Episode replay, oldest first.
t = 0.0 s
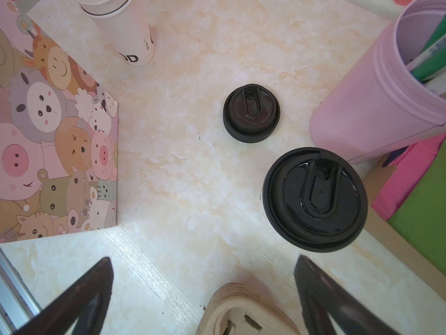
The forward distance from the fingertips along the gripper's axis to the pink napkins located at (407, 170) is 14.6 cm.
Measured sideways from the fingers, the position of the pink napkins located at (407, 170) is 25.8 cm right.
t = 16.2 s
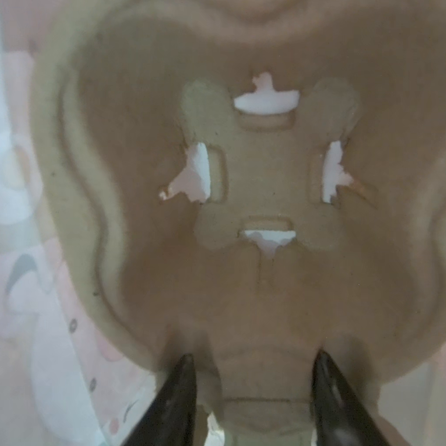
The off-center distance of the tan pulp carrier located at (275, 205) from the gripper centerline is 0.9 cm right.
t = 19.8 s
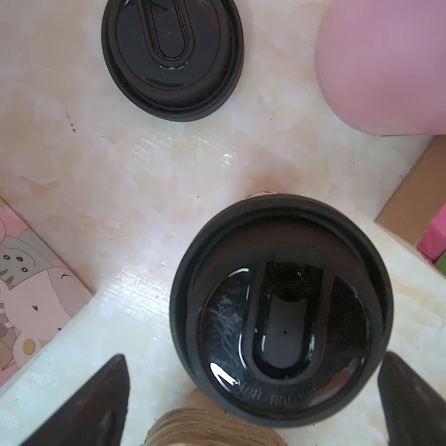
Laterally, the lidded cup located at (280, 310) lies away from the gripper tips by 1.0 cm right.
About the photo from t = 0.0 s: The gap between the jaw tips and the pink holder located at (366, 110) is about 22.3 cm.
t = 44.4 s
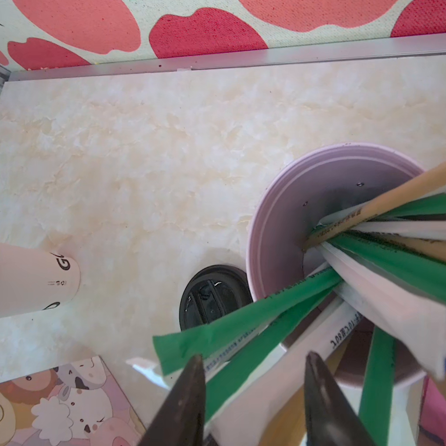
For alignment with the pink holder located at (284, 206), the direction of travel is right.
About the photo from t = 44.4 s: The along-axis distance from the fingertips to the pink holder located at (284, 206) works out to 9.6 cm.
